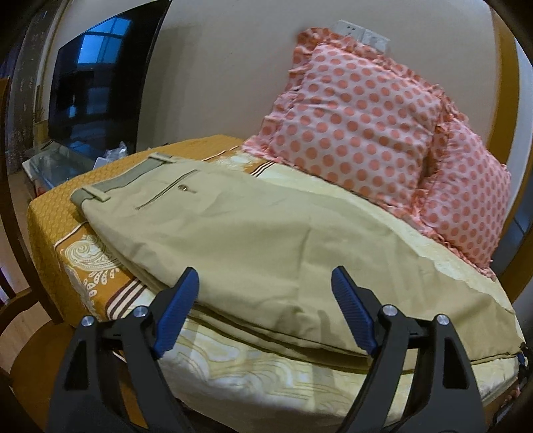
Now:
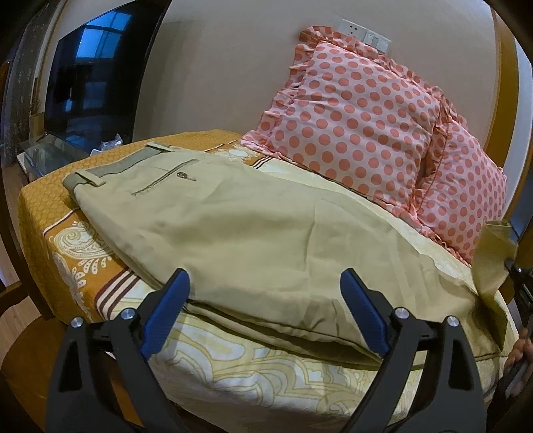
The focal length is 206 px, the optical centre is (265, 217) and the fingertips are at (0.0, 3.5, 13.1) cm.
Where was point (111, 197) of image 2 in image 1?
[116, 211]
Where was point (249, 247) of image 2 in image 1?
[245, 257]
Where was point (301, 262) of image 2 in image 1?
[295, 268]
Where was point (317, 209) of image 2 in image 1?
[313, 216]
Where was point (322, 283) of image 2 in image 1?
[315, 289]
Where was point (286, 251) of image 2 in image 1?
[282, 258]
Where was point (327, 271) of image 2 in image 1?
[321, 277]
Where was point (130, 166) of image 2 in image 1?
[133, 179]
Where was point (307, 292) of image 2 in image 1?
[298, 299]
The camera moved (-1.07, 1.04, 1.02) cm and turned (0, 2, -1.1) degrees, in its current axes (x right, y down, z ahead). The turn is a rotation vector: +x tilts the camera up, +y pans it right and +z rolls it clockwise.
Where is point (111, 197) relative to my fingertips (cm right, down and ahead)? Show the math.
In image 1: (116, 211)
Lens distortion: too large to triangulate
Estimated depth ~ 14.4 cm
Right of the camera ~ -13.7 cm
Down from the camera ~ -1.8 cm
Offset = (right, down, depth) - fingertips = (-13.7, -1.8, 14.4) - (0.0, 3.5, 13.1) = (-13.7, -5.3, 1.3) cm
Between the fingers? no
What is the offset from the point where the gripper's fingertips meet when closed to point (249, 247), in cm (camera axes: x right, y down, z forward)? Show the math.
In image 1: (245, 257)
Lens distortion: small
With the camera's turn undone = (245, 257) rotated by (0, -2, 1.1) degrees = (237, 257)
Parallax in x = 237 - 249 = -12 px
Pixels from centre = 237 - 265 = -28 px
Depth = (focal length * move right - pixels from centre * move ahead) / parallax = (206 * (-1.07) - (-28) * 1.02) / (-12) = (-220.42 - (-28.56)) / (-12) = -191.86 / (-12) = 16.0 cm
Right of the camera = (x - centre x) * depth / focal length = (249 - 265) * 16.0 / 206 = -1.2 cm
Down from the camera = (y - centre y) * depth / focal length = (247 - 217) * 16.0 / 206 = 2.3 cm
Offset = (right, down, depth) - fingertips = (-1.2, 2.3, 16.0) - (0.0, 3.5, 13.1) = (-1.2, -1.2, 2.9) cm
Between the fingers? no
